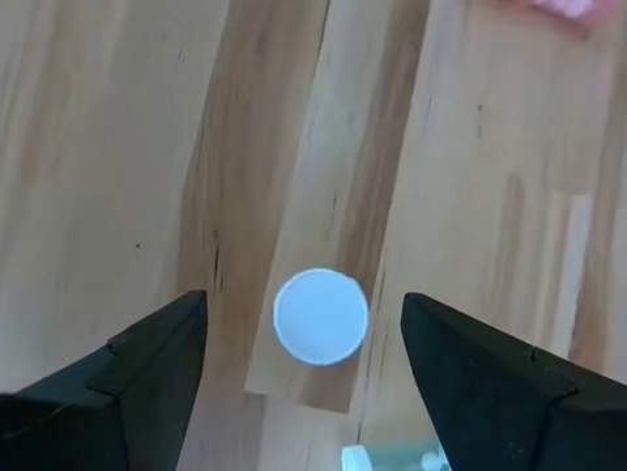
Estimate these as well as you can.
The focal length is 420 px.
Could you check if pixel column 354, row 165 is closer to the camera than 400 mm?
yes
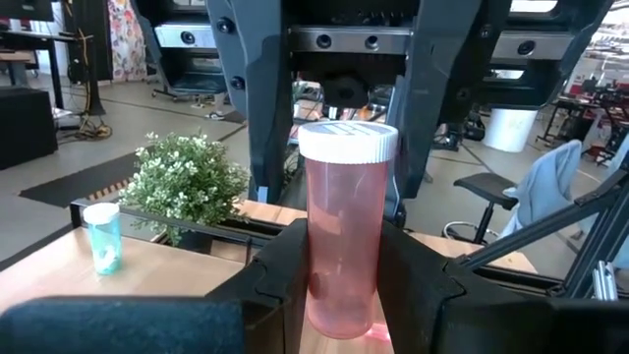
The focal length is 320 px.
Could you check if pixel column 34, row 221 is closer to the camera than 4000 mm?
yes
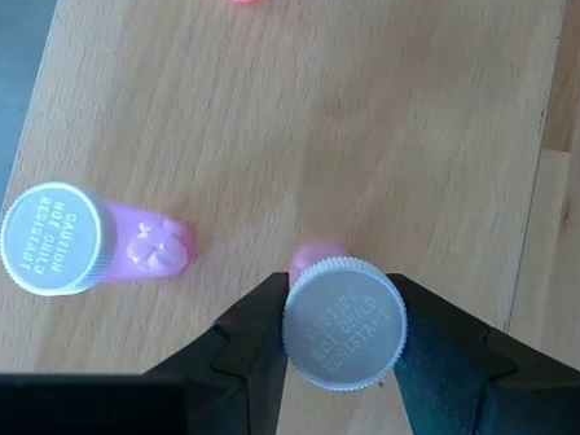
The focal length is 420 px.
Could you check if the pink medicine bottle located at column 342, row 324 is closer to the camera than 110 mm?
yes
